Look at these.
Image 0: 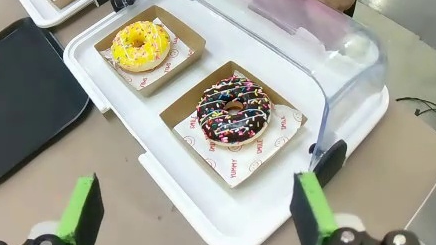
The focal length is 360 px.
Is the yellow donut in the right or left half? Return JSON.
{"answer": "left"}

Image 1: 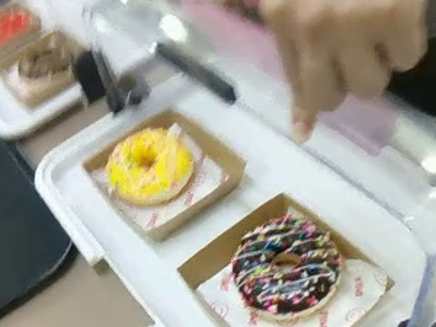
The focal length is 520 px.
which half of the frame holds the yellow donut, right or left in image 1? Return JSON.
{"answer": "left"}

